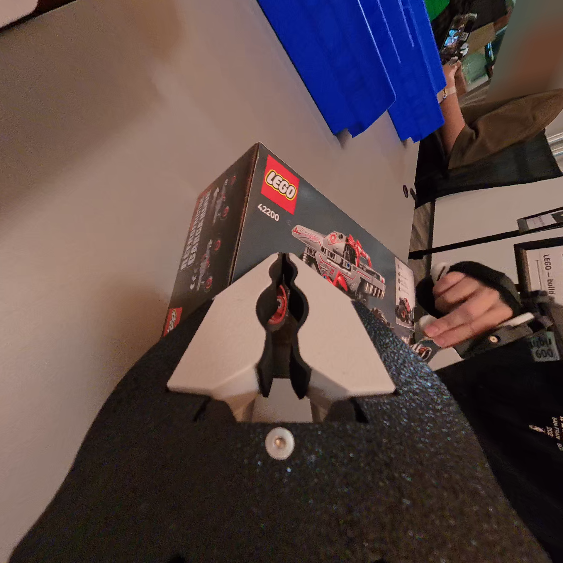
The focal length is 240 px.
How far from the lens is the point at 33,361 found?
13.4 centimetres

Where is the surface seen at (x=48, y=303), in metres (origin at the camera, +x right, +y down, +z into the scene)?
(-0.139, 0.013, 0.141)

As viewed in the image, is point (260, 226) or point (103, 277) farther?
point (103, 277)

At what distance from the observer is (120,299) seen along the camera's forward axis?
0.544ft

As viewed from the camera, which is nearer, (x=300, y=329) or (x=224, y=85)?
(x=300, y=329)

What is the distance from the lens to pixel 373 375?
68mm

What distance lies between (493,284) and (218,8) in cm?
43.1

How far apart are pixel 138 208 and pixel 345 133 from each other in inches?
15.27

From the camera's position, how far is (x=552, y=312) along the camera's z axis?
26.2 centimetres

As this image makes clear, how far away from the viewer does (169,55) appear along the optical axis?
0.21 metres

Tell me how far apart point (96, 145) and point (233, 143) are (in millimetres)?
125

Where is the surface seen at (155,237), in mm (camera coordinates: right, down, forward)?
(-100, -35, 186)

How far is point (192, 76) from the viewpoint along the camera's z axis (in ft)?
0.74

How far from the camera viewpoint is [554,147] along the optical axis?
8.955 ft

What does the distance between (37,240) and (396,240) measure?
1.840 ft

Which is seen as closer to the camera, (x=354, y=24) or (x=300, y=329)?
(x=300, y=329)

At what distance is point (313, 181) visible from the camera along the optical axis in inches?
13.31

